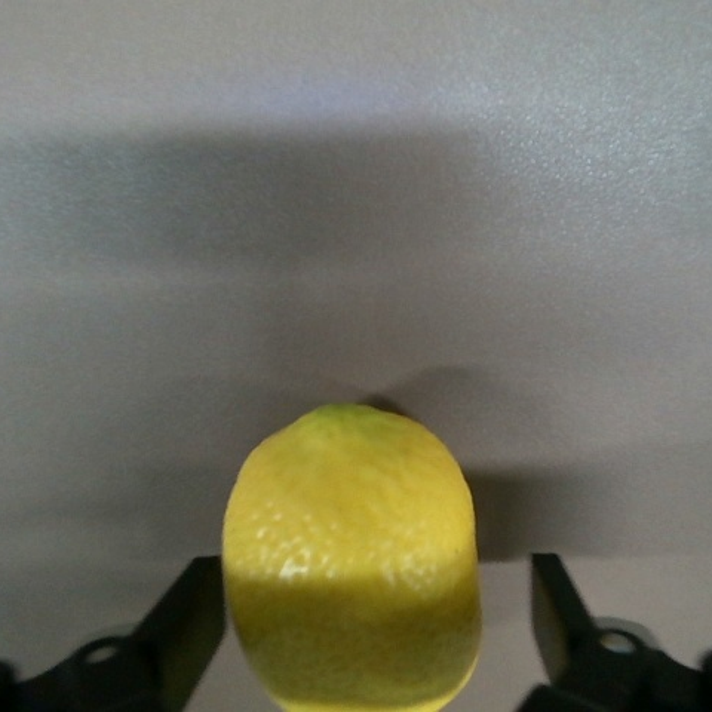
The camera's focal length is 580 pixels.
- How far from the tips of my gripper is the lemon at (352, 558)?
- 47 mm
